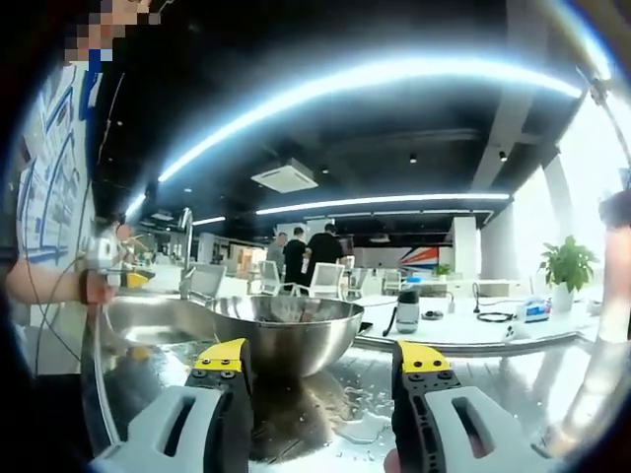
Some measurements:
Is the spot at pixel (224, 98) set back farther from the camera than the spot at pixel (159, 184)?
No
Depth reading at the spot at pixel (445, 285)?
9.9 feet
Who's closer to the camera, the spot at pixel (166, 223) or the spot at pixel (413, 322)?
The spot at pixel (413, 322)
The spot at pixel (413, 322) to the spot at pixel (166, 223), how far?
20.4 feet
